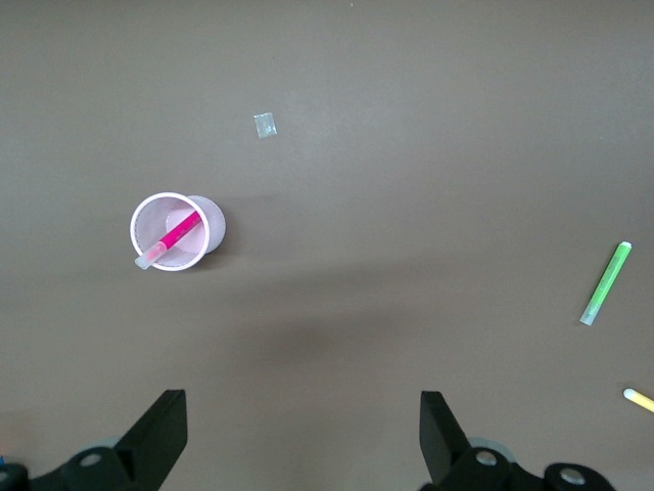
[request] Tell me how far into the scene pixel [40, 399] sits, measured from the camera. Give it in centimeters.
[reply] Depth: 58.0 cm.
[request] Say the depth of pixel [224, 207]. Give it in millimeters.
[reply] 544 mm.
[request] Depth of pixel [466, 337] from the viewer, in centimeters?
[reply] Roughly 58.7 cm.
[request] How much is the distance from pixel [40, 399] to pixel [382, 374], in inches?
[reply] Around 20.0 in, point to point.
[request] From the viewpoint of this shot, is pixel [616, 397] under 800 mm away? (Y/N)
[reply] Y
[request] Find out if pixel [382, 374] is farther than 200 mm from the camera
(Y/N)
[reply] Y
